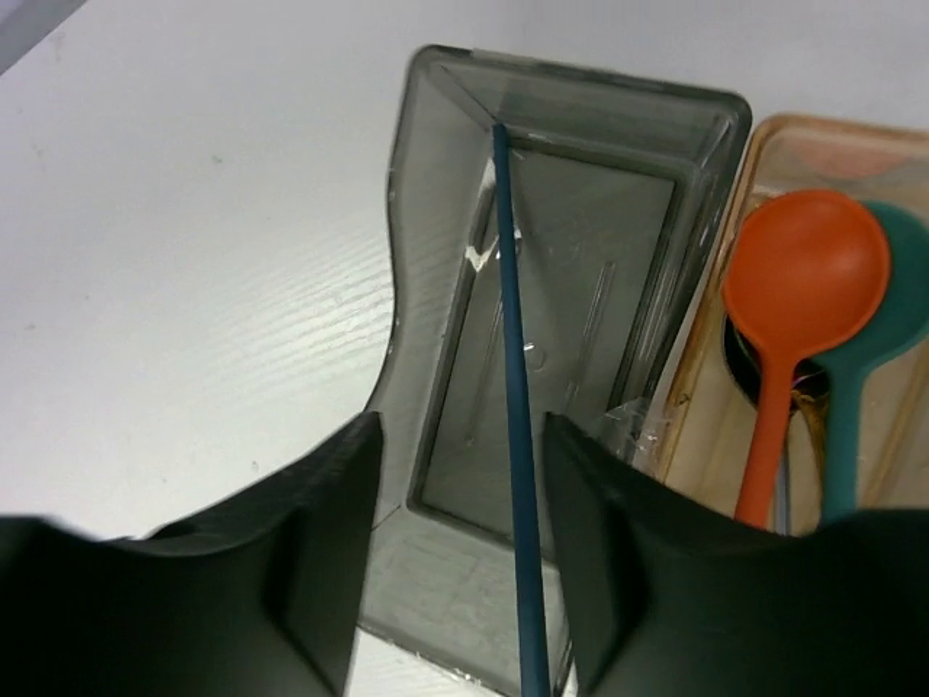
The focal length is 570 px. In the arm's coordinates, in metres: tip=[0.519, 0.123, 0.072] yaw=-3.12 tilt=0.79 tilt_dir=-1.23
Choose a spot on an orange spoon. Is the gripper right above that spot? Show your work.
Orange spoon: at (803, 276)
Going straight down, the gripper lands at: (514, 385)
Offset right in the image ≈ 0.085 m
Offset up in the image ≈ 0.037 m
Image right, in the arm's axes = (cos(yaw), sin(yaw)) = (cos(-3.12), sin(-3.12)) = (-1.000, -0.022)
Image up, in the arm's axes = (-sin(yaw), cos(yaw)) = (0.022, -1.000)
Move = offset right × image right + offset up × image up = 0.085 × (-1.000, -0.022) + 0.037 × (0.022, -1.000) = (-0.084, -0.039) m
New position = tip + move = (0.519, 0.123) + (-0.084, -0.039) = (0.435, 0.084) m
Length of the move = √((-0.084)² + (-0.039)²) = 0.093 m
Lined up (within 0.02 m)? 0.093 ≥ 0.02, so no
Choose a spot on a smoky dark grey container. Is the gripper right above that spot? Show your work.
Smoky dark grey container: at (436, 276)
Going straight down, the gripper lands at: (514, 385)
Offset right in the image ≈ -0.022 m
Offset up in the image ≈ 0.038 m
Image right, in the arm's axes = (cos(yaw), sin(yaw)) = (cos(-3.12), sin(-3.12)) = (-1.000, -0.022)
Image up, in the arm's axes = (-sin(yaw), cos(yaw)) = (0.022, -1.000)
Move = offset right × image right + offset up × image up = -0.022 × (-1.000, -0.022) + 0.038 × (0.022, -1.000) = (0.023, -0.038) m
New position = tip + move = (0.519, 0.123) + (0.023, -0.038) = (0.542, 0.085) m
Length of the move = √(0.023² + (-0.038)²) = 0.044 m
Lined up (within 0.02 m)? 0.044 ≥ 0.02, so no
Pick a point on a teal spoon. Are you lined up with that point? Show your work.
Teal spoon: at (889, 327)
Going straight down, the gripper lands at: (514, 385)
Offset right in the image ≈ 0.106 m
Offset up in the image ≈ 0.025 m
Image right, in the arm's axes = (cos(yaw), sin(yaw)) = (cos(-3.12), sin(-3.12)) = (-1.000, -0.022)
Image up, in the arm's axes = (-sin(yaw), cos(yaw)) = (0.022, -1.000)
Move = offset right × image right + offset up × image up = 0.106 × (-1.000, -0.022) + 0.025 × (0.022, -1.000) = (-0.105, -0.027) m
New position = tip + move = (0.519, 0.123) + (-0.105, -0.027) = (0.414, 0.096) m
Length of the move = √((-0.105)² + (-0.027)²) = 0.108 m
Lined up (within 0.02 m)? 0.108 ≥ 0.02, so no
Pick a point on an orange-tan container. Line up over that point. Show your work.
Orange-tan container: at (707, 381)
Going straight down, the gripper lands at: (514, 385)
Offset right in the image ≈ 0.065 m
Offset up in the image ≈ 0.005 m
Image right, in the arm's axes = (cos(yaw), sin(yaw)) = (cos(-3.12), sin(-3.12)) = (-1.000, -0.022)
Image up, in the arm's axes = (-sin(yaw), cos(yaw)) = (0.022, -1.000)
Move = offset right × image right + offset up × image up = 0.065 × (-1.000, -0.022) + 0.005 × (0.022, -1.000) = (-0.065, -0.006) m
New position = tip + move = (0.519, 0.123) + (-0.065, -0.006) = (0.454, 0.117) m
Length of the move = √((-0.065)² + (-0.006)²) = 0.065 m
Lined up to begin with (within 0.02 m)? 0.065 ≥ 0.02, so no
